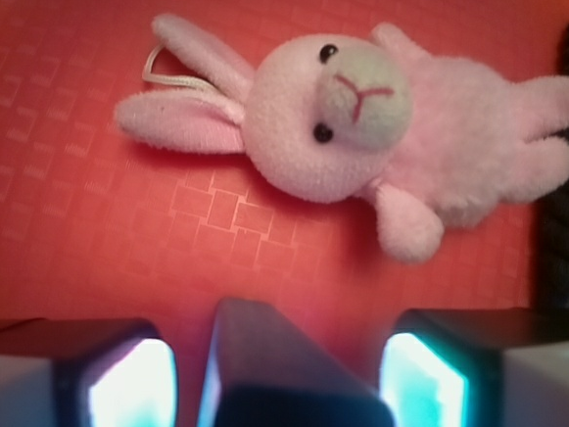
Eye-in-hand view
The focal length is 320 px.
What's the camera-distance offset of the spot at pixel 173,228 beyond the pink plush bunny at 359,140, in centimetres? Return JSON.
=> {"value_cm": 2.2}
What's the camera-distance offset of the spot at pixel 458,294 beyond the spot at pixel 18,235, in centimetres? Return JSON.
=> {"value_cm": 2.2}
Measure the straight-line distance from the pink plush bunny at 359,140 to the spot at pixel 242,282. I need it in centimetres. Return JSON.
=> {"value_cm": 4.6}
distance from the spot at pixel 213,189 to the spot at pixel 458,294, in centimetres? Return JSON.
=> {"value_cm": 7.7}
How far is the spot at pixel 18,235 located from the spot at pixel 173,228, in centimetres? Return JSON.
=> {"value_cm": 3.9}
What depth would a depth sensor at the camera report for the spot at pixel 213,189, in centimetres? Return JSON.
=> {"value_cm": 8.5}
Please estimate how far the spot at pixel 495,281 lies from the spot at pixel 173,207. I need it in centimetres. Return JSON.
=> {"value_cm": 9.8}
Depth to the spot at pixel 242,282, please. I need it in centimetres. Return JSON.
=> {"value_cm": 8.3}
